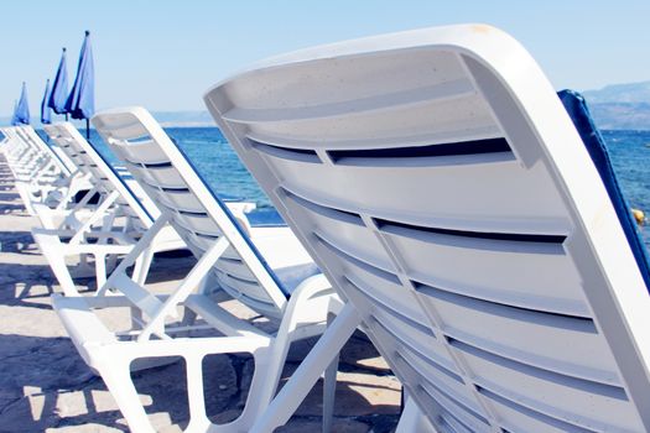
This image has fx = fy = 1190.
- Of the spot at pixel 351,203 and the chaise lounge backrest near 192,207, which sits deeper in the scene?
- the chaise lounge backrest near 192,207
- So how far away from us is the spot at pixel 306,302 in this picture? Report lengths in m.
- 3.4 meters
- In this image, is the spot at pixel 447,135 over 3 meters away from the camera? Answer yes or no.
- no
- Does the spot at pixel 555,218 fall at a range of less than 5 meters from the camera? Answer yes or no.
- yes
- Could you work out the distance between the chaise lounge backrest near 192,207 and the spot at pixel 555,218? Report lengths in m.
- 1.7 meters
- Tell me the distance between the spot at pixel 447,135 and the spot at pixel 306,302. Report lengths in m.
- 1.2 meters
